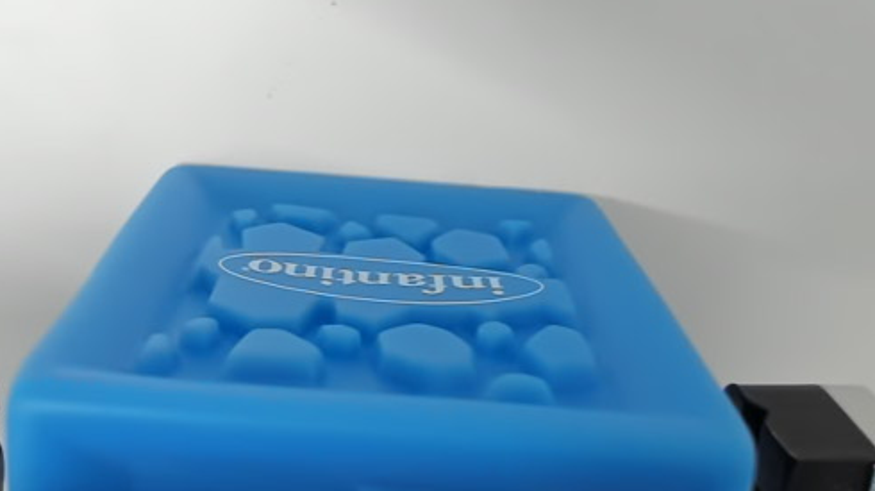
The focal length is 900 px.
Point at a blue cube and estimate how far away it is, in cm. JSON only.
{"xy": [313, 381], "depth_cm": 7.3}
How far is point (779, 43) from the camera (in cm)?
10.8
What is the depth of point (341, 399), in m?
0.068
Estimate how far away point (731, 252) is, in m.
0.116
